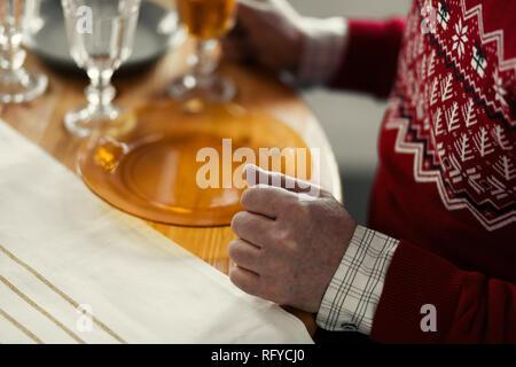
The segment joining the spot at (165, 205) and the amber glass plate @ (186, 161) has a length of 7.7 cm.
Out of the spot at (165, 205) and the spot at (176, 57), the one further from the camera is the spot at (176, 57).
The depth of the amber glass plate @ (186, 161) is 104.9 cm.
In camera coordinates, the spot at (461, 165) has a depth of 98.9 cm.
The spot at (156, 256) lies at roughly 93.2 cm from the camera.
